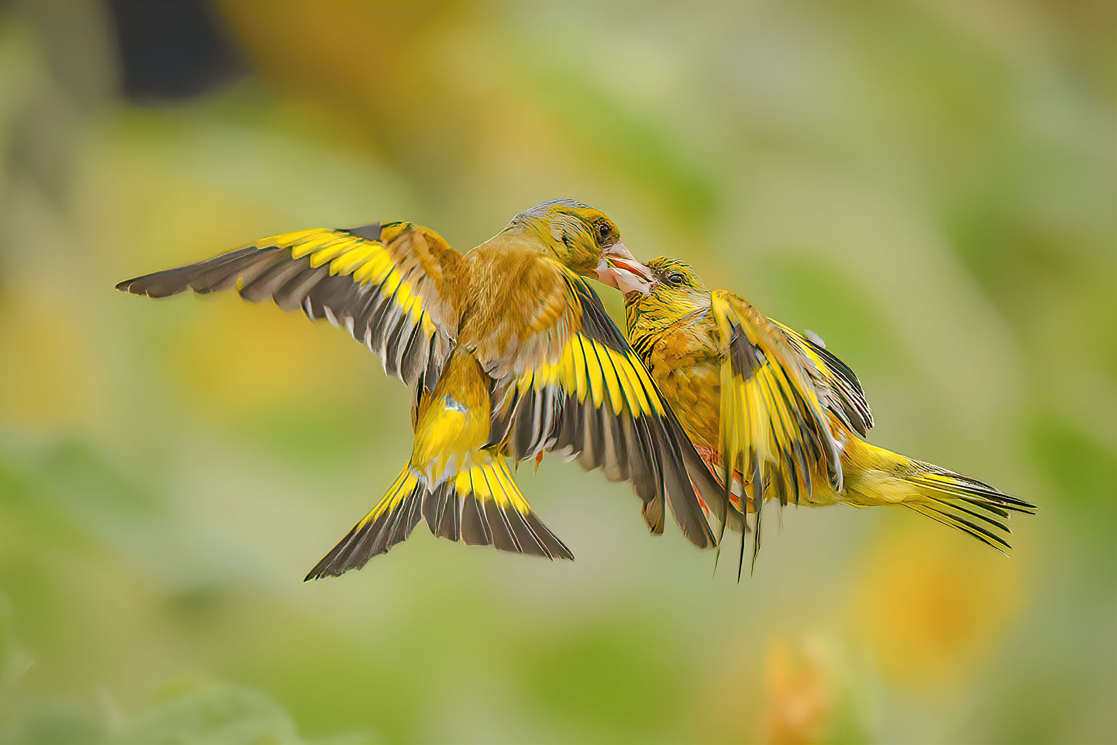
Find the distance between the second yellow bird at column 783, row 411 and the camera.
34.0 cm
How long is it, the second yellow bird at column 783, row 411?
12.8 cm
